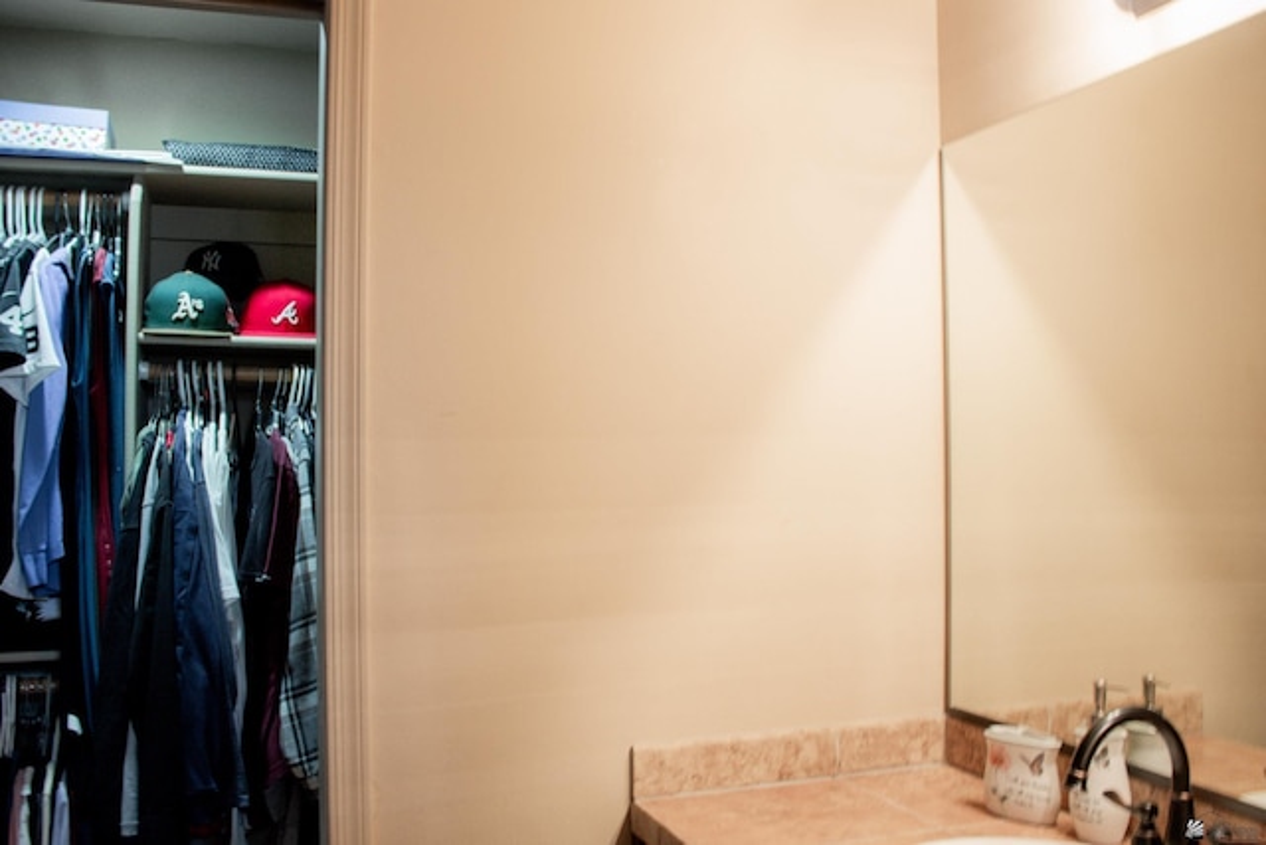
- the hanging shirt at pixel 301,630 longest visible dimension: 0.65 meters
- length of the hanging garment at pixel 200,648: 0.73 meters
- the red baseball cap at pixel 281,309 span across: 0.15 meters
